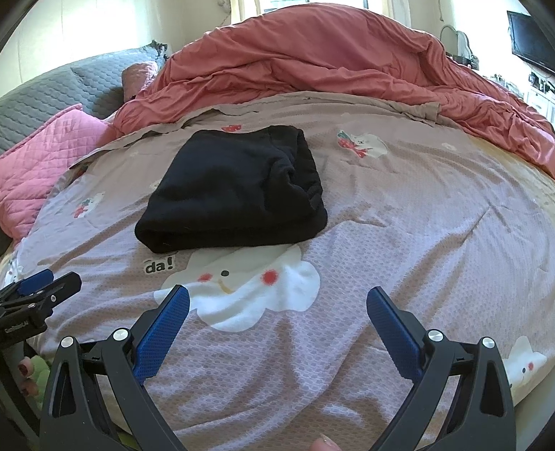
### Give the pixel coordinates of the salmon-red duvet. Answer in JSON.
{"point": [334, 59]}

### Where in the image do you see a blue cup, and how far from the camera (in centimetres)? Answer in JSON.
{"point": null, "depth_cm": null}

